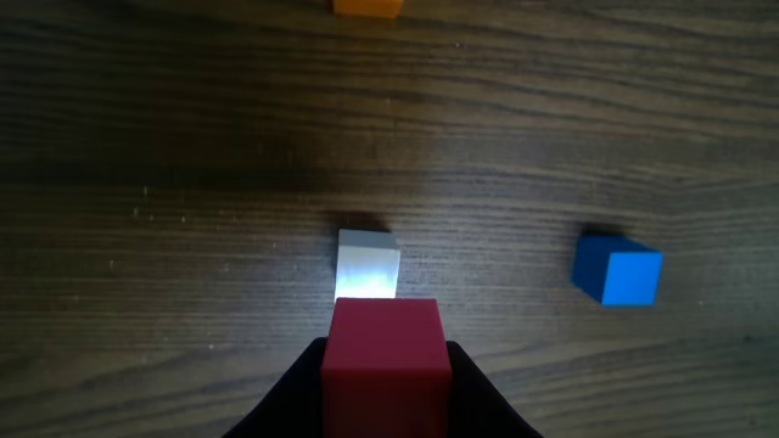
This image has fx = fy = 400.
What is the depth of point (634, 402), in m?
0.228
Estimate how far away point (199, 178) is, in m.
0.175
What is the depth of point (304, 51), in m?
0.167
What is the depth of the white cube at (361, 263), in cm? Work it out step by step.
Physical size ≈ 2.6 cm
Edge pixels: (336, 263), (398, 263)
Apparent size = 398 - 336 = 62 px
Depth = focal length · physical size / apparent size = 400 · 2.6 / 62 = 16.8 cm
